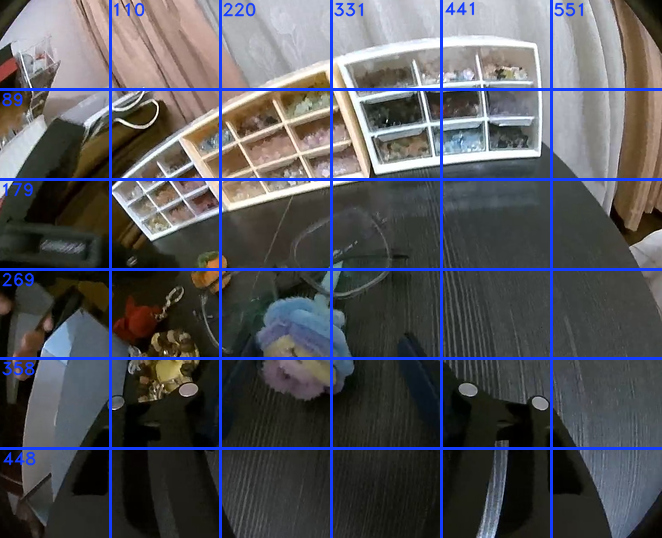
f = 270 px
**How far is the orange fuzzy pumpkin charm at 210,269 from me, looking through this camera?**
0.207 m

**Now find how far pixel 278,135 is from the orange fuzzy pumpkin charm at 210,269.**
0.141 m

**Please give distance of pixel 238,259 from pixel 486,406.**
0.218 m

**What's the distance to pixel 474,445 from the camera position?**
0.047 m

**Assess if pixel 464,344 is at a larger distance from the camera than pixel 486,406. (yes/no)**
Yes

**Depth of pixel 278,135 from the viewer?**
0.230 m

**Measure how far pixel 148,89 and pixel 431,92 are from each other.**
0.703 m

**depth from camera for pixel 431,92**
0.177 m

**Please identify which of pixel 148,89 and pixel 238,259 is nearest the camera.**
Pixel 238,259

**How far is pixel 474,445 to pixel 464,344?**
0.077 m

